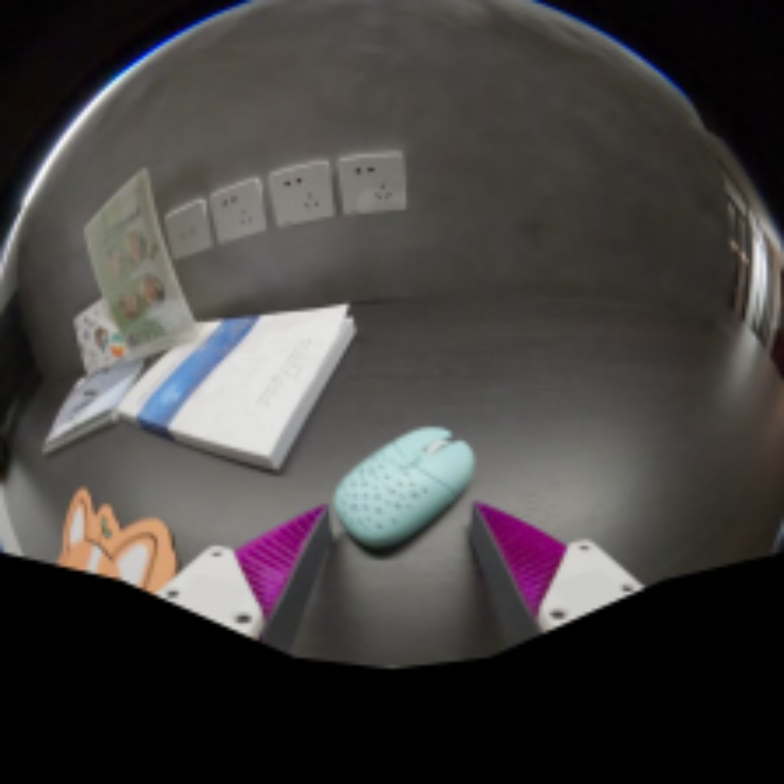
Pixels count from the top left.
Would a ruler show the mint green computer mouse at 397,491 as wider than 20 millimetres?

yep

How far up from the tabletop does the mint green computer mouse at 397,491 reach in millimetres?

34 millimetres

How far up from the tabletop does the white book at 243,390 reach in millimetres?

35 millimetres

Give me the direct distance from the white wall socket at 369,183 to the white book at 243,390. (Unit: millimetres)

313 millimetres

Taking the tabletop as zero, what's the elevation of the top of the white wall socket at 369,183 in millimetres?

223 millimetres

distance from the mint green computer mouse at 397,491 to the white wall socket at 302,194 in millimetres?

400 millimetres

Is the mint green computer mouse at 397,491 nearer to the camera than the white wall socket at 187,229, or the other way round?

the mint green computer mouse

